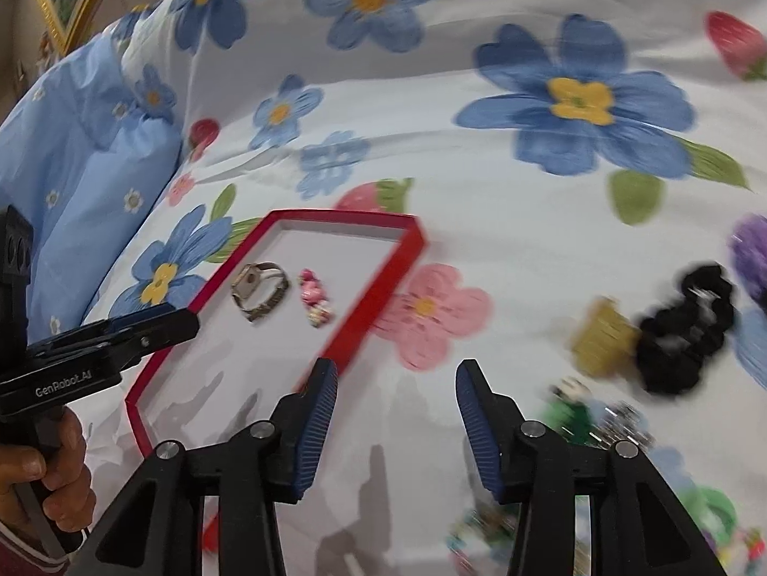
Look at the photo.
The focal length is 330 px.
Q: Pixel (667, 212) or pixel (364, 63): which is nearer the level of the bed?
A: pixel (667, 212)
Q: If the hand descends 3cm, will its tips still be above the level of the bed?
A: yes
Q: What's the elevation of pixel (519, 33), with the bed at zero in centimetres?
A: 7.1cm
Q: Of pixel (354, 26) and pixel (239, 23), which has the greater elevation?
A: pixel (239, 23)
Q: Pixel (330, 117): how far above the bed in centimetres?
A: 2.5cm
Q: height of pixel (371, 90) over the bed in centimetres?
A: 3.6cm
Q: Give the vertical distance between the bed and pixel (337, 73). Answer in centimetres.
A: 6.9cm
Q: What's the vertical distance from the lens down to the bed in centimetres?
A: 18.6cm
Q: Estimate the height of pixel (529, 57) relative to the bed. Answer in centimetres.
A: 4.1cm
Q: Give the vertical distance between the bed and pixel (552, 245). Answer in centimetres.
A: 0.0cm
